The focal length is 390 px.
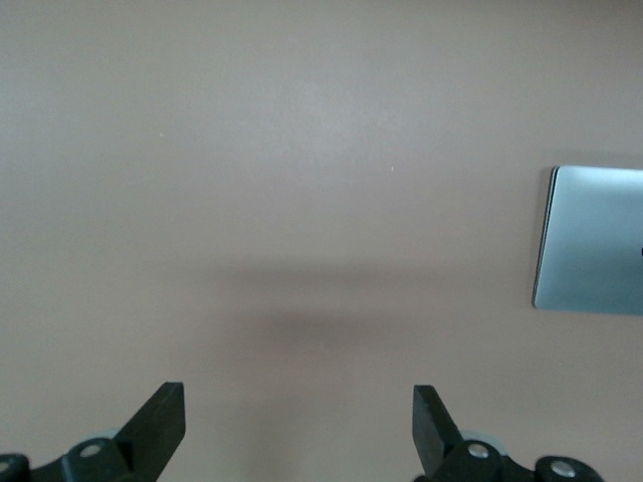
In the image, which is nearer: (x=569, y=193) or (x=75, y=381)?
(x=569, y=193)

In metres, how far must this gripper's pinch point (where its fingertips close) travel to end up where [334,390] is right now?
0.467

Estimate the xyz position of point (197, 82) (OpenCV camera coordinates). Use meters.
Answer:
(-0.175, -0.224, 0.532)

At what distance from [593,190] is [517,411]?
35.0cm

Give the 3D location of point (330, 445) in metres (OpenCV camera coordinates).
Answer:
(0.009, 0.319, 0.617)

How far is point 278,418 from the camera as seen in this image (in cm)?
61.1

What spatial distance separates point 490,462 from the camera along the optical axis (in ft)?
0.326

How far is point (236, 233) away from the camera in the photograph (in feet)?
1.853

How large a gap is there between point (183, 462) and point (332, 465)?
241 millimetres

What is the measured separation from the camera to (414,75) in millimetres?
527

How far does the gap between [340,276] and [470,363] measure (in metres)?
0.242

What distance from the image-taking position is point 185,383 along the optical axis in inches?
23.76

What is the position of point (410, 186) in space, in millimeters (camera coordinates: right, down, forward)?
(121, -84, 551)

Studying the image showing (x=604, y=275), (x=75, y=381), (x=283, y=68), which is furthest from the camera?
(x=75, y=381)

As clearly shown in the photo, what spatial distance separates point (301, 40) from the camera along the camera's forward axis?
0.522 metres

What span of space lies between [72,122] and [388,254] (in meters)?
0.485

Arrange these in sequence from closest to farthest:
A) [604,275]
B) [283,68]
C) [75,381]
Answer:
[283,68], [604,275], [75,381]

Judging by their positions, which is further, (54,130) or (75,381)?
(75,381)

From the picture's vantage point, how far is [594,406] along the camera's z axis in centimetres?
60.0

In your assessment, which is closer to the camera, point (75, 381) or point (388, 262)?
point (388, 262)

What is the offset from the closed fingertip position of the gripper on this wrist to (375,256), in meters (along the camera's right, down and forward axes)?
(0.084, -0.046, 0.404)

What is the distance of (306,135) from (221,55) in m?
0.157

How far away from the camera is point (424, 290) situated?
0.575 m

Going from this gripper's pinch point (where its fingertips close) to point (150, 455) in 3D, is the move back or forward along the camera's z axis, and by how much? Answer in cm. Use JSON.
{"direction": "back", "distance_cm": 4.3}

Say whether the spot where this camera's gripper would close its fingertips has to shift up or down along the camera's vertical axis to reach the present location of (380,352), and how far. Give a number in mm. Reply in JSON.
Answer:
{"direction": "down", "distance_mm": 101}

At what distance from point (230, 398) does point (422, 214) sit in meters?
0.406

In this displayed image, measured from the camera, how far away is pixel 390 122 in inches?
21.15
